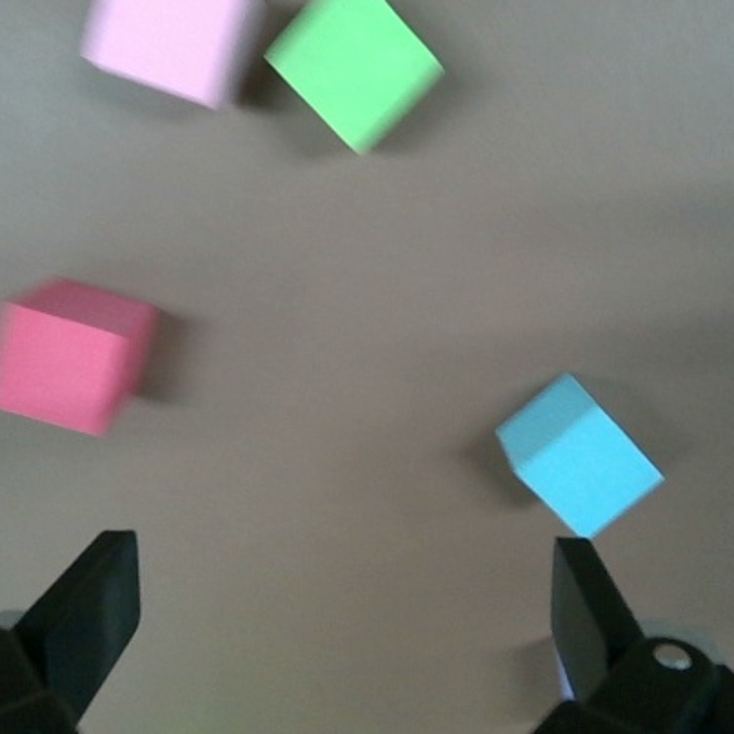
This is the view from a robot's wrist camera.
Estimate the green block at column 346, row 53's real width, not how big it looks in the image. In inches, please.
approx. 2.6 in
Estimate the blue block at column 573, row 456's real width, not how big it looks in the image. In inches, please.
approx. 3.2 in
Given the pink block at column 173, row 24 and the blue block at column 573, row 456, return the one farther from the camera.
the blue block
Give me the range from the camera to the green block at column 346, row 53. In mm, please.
approx. 332 mm
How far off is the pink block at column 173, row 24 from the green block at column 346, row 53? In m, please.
approx. 0.081 m
